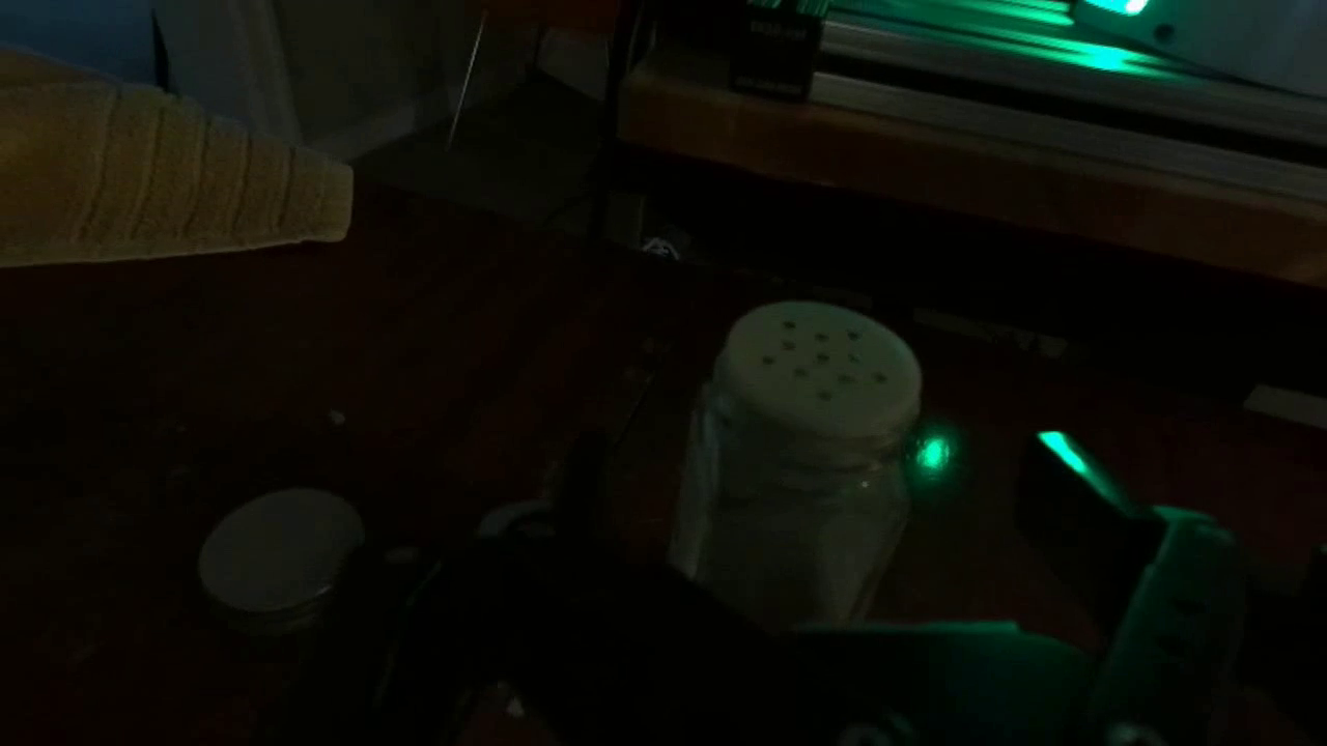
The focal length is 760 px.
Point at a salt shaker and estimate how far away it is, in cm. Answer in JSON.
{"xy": [810, 466], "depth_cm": 14.4}
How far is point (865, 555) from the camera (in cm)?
16.2
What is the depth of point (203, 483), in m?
0.245
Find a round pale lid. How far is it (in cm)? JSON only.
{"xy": [282, 550], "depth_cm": 21.7}
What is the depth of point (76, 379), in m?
0.275
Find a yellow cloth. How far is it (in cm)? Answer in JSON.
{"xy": [166, 180], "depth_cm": 36.4}
